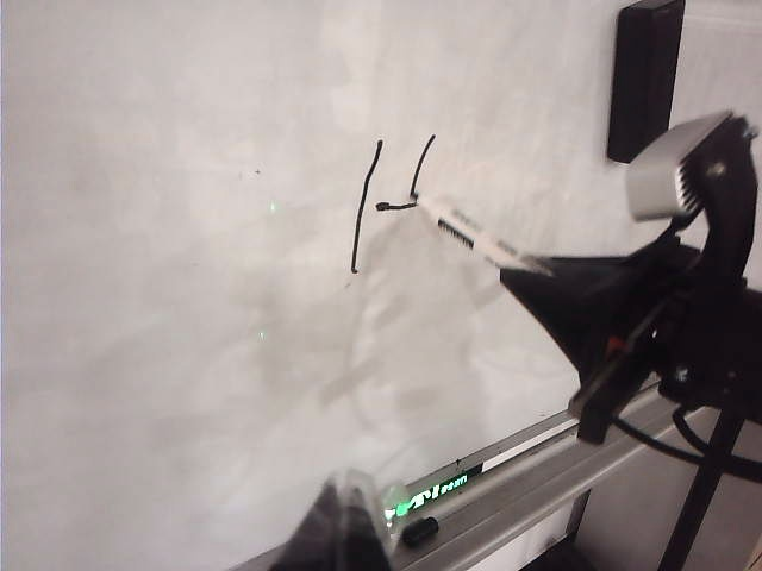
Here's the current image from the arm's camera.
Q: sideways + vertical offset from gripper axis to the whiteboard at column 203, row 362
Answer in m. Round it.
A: left 0.10 m / down 0.11 m
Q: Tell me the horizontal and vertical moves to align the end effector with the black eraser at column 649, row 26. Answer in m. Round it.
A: right 0.19 m / up 0.05 m
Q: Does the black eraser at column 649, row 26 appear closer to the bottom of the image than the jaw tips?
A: no
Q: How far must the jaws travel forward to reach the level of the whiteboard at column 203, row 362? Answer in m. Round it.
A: 0.18 m
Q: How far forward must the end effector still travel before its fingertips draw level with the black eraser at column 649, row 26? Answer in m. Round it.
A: 0.37 m
